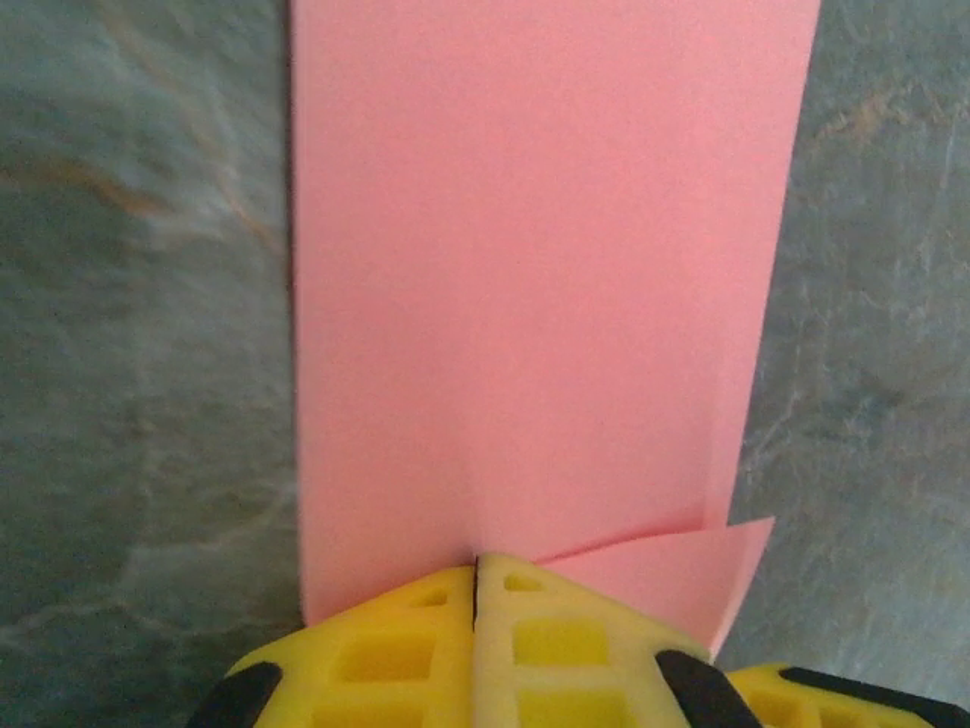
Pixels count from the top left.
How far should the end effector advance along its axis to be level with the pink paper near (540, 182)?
The pink paper near (540, 182): 19 millimeters.
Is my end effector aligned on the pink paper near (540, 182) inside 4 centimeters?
no
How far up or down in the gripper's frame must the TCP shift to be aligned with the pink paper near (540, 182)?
The gripper should go 58 millimeters up.
